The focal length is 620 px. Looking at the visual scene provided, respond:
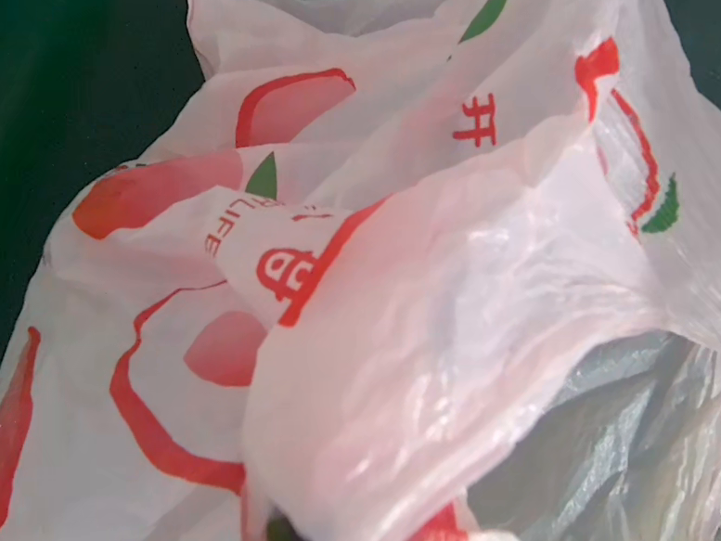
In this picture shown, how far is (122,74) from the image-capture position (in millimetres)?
320

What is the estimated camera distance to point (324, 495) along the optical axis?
3.29 inches

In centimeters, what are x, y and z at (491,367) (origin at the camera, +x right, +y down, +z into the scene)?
(2.0, 1.3, 9.9)

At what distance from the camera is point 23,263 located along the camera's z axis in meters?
0.305

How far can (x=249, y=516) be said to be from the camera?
90 mm

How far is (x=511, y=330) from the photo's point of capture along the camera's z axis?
0.334ft

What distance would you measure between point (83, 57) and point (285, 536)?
0.988ft

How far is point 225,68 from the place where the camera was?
272 mm

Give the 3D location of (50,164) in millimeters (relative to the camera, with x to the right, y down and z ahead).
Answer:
(-161, -52, 310)

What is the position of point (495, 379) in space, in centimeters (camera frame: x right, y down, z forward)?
(2.0, 1.5, 9.9)

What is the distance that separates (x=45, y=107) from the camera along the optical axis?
1.020 feet

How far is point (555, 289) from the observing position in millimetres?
107

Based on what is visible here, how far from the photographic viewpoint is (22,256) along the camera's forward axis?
12.01 inches
